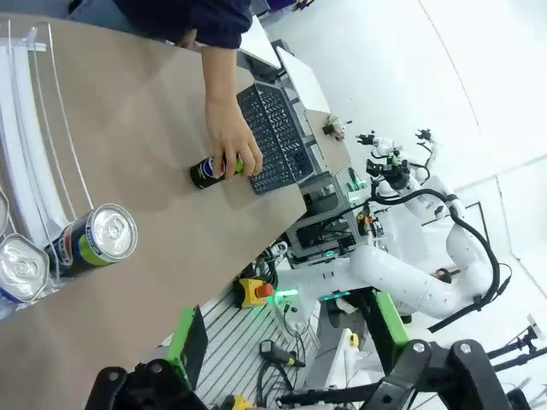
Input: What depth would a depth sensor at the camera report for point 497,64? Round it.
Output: 3.1m
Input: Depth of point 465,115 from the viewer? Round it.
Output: 3.4m
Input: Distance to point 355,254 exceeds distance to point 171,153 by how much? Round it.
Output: 0.3m
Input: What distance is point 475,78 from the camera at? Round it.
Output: 3.3m
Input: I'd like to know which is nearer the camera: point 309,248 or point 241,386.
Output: Point 241,386
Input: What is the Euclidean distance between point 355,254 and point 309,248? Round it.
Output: 2.0m
